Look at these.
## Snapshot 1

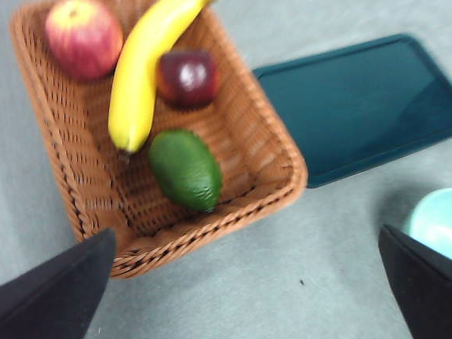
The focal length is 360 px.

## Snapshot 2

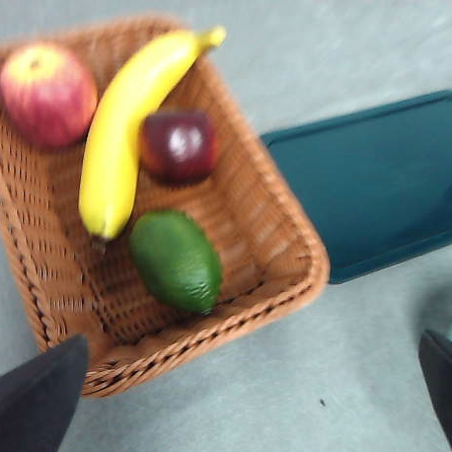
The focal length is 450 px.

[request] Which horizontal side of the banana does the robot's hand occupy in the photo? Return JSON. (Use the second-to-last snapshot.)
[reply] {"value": "right"}
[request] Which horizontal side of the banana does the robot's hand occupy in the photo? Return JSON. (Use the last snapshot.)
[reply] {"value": "right"}
